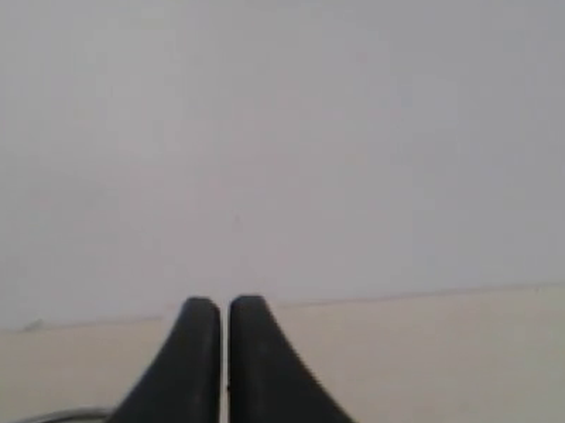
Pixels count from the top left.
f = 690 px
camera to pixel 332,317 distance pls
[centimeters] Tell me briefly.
Maybe 67.7 cm.

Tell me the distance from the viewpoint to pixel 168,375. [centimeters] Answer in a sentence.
The camera is 8.9 cm from pixel 168,375.

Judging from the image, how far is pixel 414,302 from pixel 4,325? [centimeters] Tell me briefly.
Around 40.2 cm, point to point.

